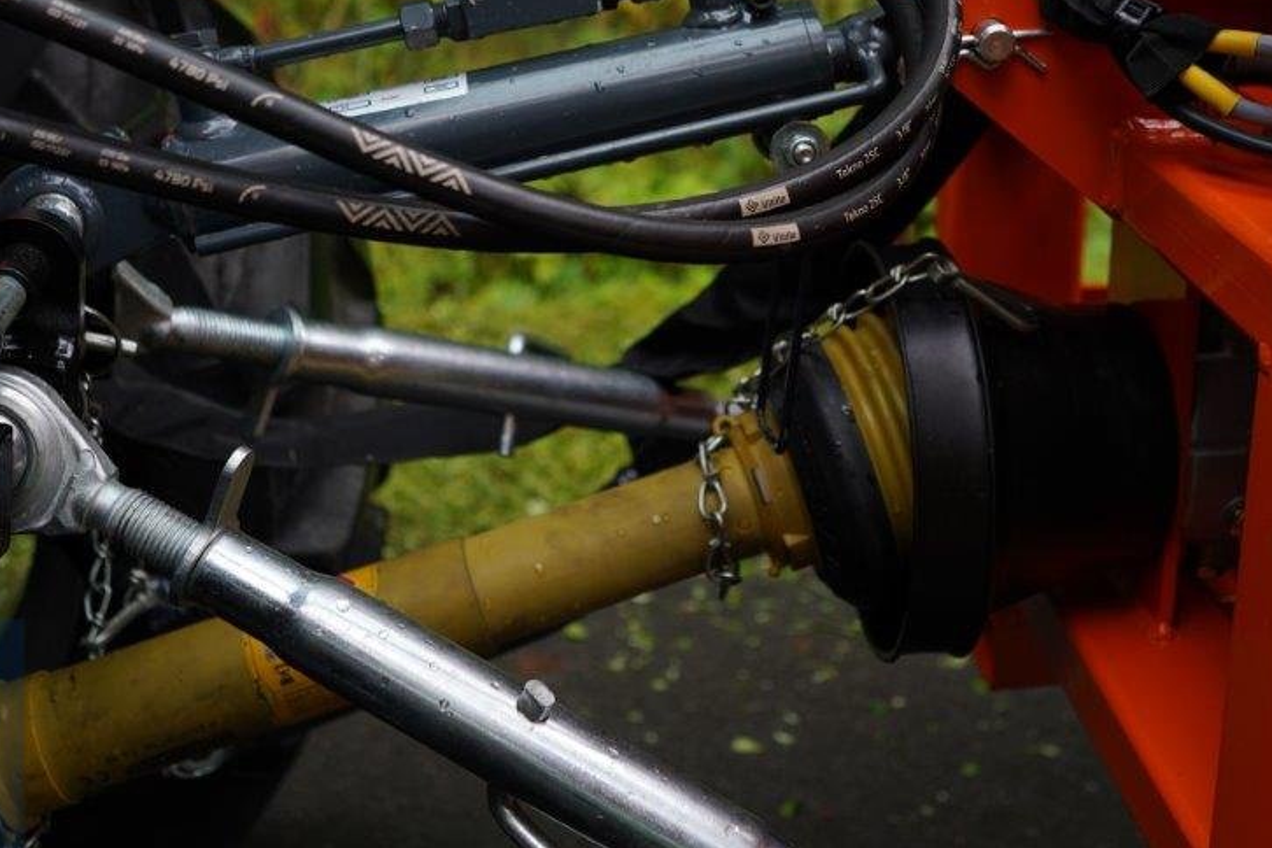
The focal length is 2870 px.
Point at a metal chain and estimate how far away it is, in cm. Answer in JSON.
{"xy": [752, 400], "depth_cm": 167.1}
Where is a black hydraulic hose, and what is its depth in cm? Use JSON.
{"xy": [370, 144], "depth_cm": 141.4}
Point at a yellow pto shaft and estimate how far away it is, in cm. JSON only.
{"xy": [423, 582], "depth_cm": 158.3}
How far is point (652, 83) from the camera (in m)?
1.572
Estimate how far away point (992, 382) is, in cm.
157.8
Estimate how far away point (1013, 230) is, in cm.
182.9
